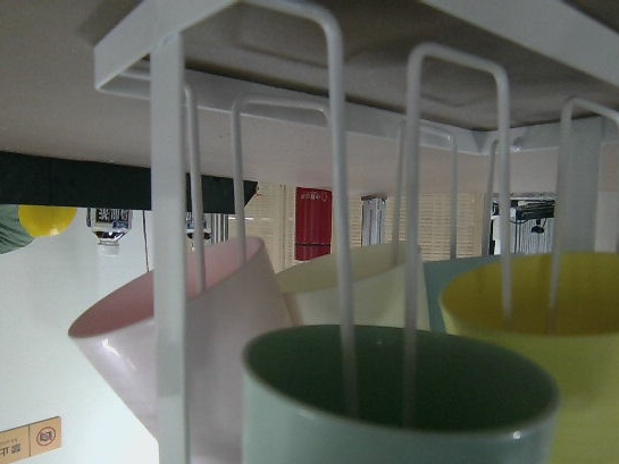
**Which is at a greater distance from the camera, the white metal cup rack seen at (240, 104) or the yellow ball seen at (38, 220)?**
The yellow ball.

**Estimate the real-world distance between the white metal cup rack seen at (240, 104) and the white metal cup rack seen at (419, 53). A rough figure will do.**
0.08 meters.

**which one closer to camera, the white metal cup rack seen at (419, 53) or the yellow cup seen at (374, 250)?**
The white metal cup rack.

